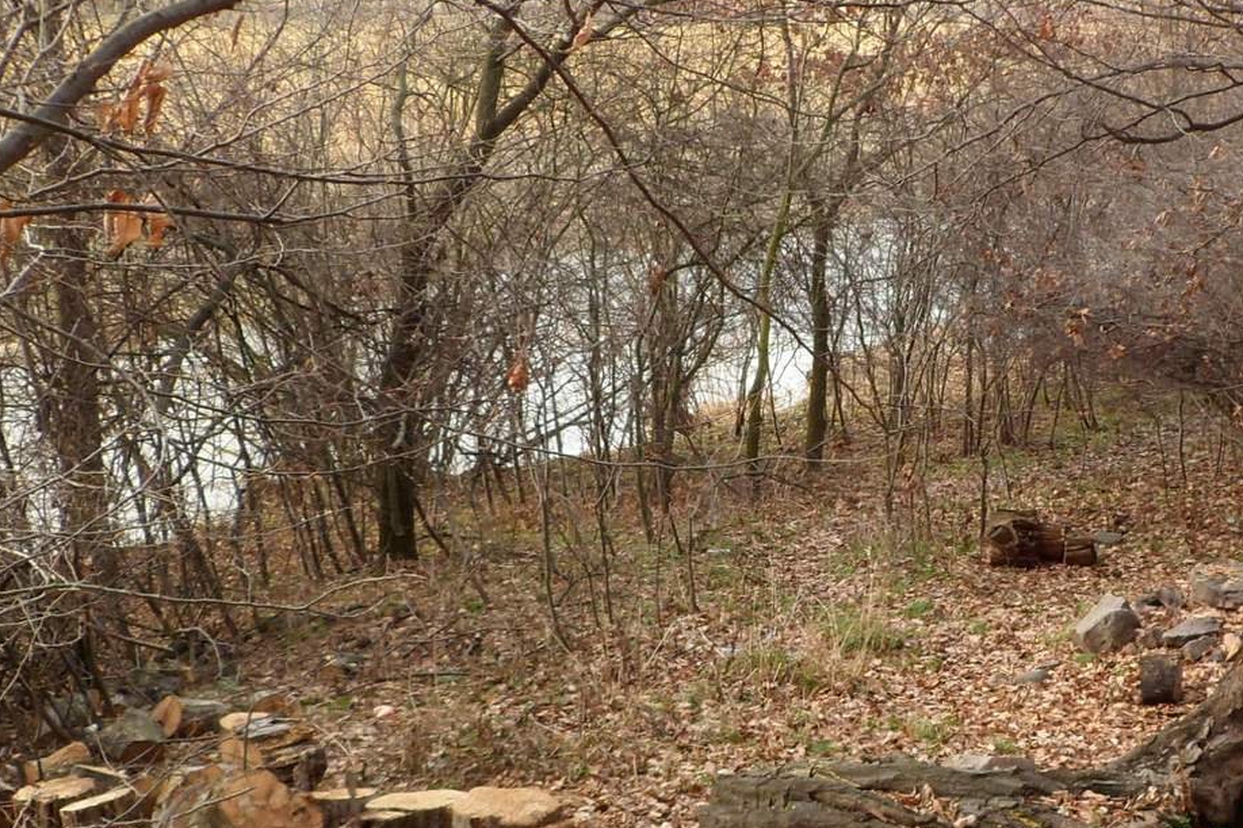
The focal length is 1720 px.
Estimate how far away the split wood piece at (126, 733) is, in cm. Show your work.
Endpoints: (94, 735), (166, 735)
Real size ≈ 35.0 cm
Size in the image = 166 - 94 = 72 px
Depth = focal length · real size / size in the image = 1720 · 35.0 / 72 = 836.1 cm
